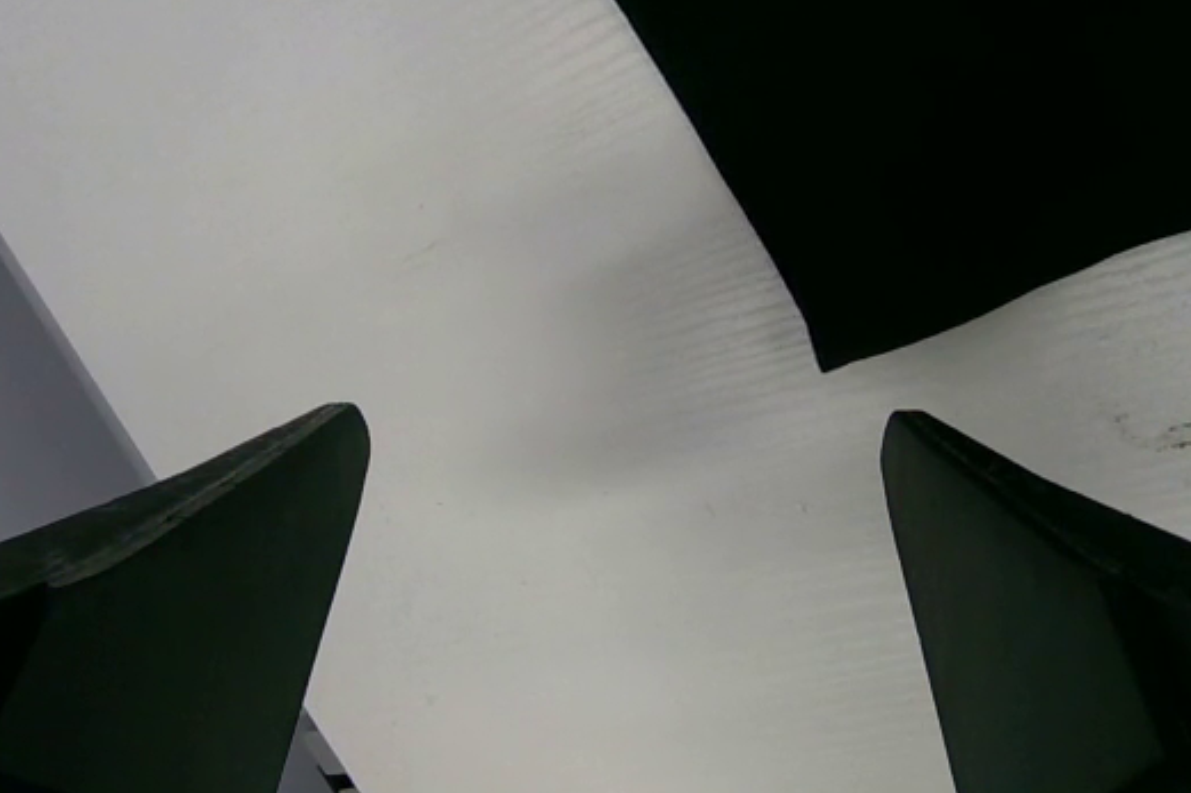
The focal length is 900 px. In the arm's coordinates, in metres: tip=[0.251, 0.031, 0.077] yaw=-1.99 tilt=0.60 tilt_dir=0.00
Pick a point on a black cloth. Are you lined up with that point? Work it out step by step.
Black cloth: pixel (993, 28)
Spot straight below the gripper: (710, 305)
Offset right in the picture: about 0.055 m
Offset up in the picture: about 0.063 m
Picture right, in the arm's axes = (cos(yaw), sin(yaw)) = (cos(-1.99), sin(-1.99)) = (-0.407, -0.913)
Picture up, in the arm's axes = (-sin(yaw), cos(yaw)) = (0.913, -0.407)
Move = offset right * picture right + offset up * picture up = 0.055 * (-0.407, -0.913) + 0.063 * (0.913, -0.407) = (0.035, -0.076) m
Target = tip + move = (0.251, 0.031) + (0.035, -0.076) = (0.286, -0.045) m
Length of the move = sqrt(0.035^2 + (-0.076)^2) = 0.084 m
Lined up (within 0.02 m)? 0.084 >= 0.02, so no
